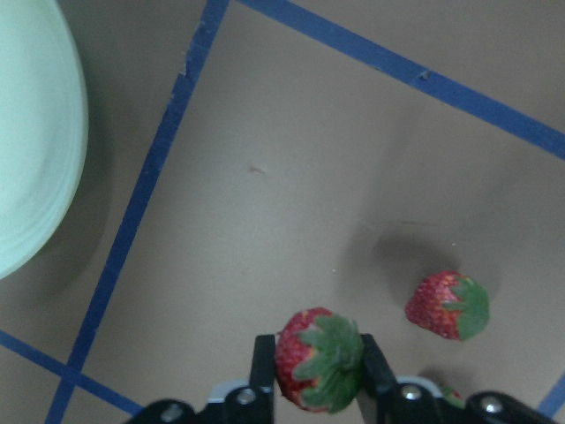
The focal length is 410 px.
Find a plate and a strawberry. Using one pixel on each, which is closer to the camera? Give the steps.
Plate: pixel (44, 123), depth ≈ 20.4 cm
Strawberry: pixel (319, 351), depth ≈ 13.5 cm
Depths: 13.5 < 20.4
Closer: strawberry
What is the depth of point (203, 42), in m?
0.194
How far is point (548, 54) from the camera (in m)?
0.176
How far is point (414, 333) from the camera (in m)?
0.211
